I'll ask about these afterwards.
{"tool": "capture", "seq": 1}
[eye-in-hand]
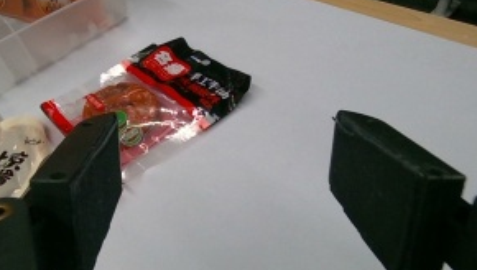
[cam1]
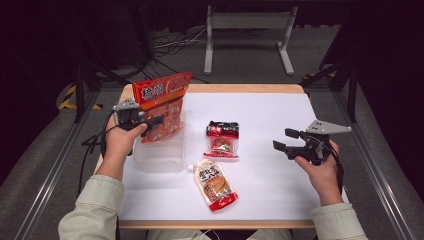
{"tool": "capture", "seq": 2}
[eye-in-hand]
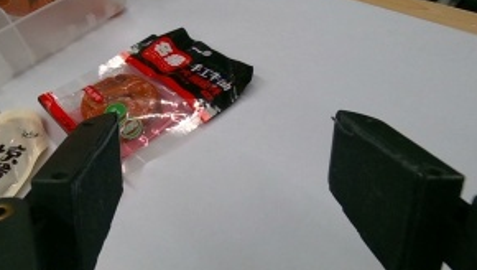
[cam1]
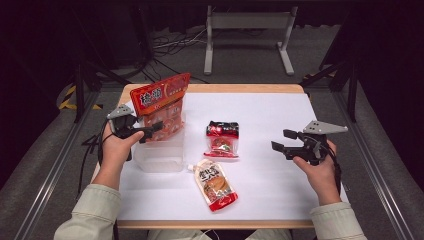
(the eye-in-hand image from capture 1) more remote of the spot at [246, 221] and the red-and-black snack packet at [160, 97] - The red-and-black snack packet at [160, 97]
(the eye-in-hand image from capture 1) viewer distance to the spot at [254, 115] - 0.297 m
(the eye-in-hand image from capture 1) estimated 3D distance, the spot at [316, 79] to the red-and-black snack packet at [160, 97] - 0.140 m
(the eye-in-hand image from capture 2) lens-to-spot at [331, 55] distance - 0.332 m
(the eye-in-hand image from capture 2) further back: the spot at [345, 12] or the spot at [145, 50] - The spot at [345, 12]
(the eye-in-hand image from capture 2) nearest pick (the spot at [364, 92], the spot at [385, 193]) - The spot at [385, 193]
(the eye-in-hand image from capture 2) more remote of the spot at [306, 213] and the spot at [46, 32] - The spot at [46, 32]
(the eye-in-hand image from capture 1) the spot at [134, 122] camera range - 0.267 m
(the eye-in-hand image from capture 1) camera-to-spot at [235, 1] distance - 0.427 m
